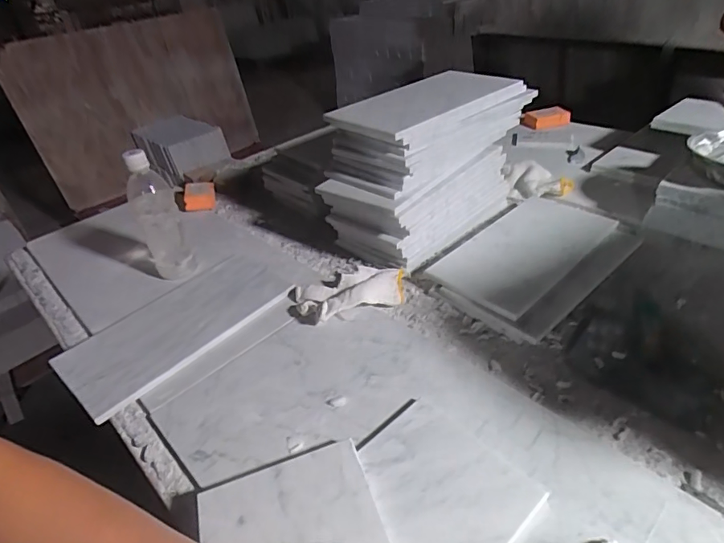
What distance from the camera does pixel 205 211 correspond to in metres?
0.977

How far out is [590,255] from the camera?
686mm

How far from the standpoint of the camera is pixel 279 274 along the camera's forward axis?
2.402 ft

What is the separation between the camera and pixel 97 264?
840 millimetres

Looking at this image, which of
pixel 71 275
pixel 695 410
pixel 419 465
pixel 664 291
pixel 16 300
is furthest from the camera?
pixel 16 300

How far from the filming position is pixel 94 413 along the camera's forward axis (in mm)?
530

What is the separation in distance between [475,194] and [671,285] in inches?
12.70

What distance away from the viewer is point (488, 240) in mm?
728

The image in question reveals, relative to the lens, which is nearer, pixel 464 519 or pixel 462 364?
pixel 464 519

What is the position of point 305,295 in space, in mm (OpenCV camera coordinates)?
(-83, 35, 675)

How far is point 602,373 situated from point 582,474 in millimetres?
144

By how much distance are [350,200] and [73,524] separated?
505mm

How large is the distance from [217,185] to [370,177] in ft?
1.607

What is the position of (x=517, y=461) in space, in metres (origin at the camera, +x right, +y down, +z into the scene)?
(0.150, 0.183, 0.440)

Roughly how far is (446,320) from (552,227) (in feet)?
0.875

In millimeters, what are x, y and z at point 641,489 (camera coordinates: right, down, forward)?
(254, 198, 414)

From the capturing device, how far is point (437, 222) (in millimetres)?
723

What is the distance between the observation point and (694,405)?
1.604 ft

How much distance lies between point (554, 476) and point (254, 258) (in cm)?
55.9

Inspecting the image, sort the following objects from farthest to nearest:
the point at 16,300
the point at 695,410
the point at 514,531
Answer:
1. the point at 16,300
2. the point at 695,410
3. the point at 514,531

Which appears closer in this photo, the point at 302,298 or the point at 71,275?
the point at 302,298

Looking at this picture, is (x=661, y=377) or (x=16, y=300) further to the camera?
(x=16, y=300)

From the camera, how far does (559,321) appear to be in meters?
0.593
